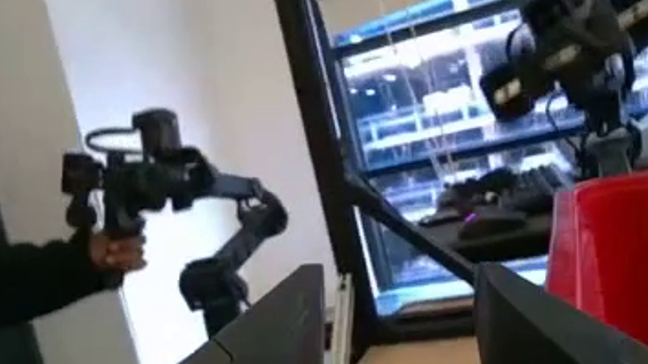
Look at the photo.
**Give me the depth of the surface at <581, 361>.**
0.07m from the camera.

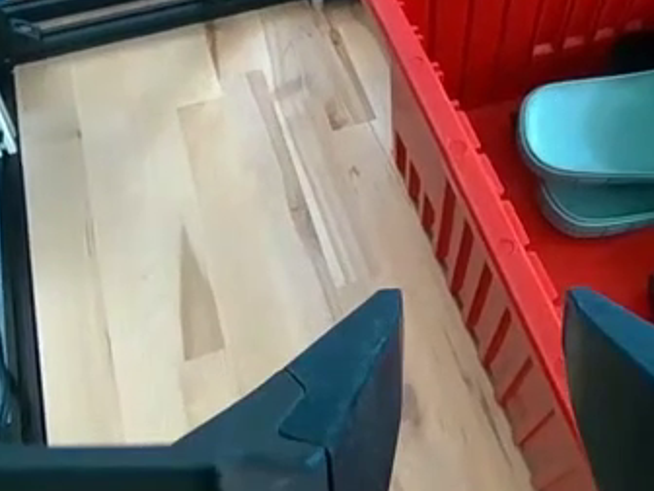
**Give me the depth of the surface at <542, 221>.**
0.53m from the camera.

